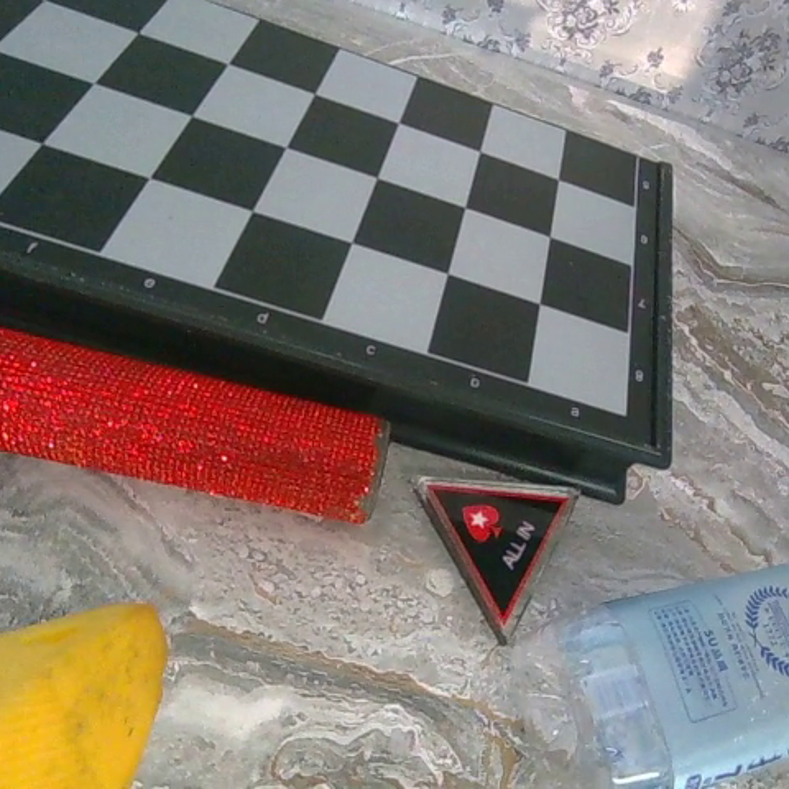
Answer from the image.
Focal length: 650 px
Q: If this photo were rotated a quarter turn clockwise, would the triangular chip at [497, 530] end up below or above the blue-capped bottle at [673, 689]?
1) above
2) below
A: 1)
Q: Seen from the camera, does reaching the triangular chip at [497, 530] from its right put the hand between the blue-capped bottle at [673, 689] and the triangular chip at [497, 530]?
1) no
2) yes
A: 2)
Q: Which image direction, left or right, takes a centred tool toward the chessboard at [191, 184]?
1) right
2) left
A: 2)
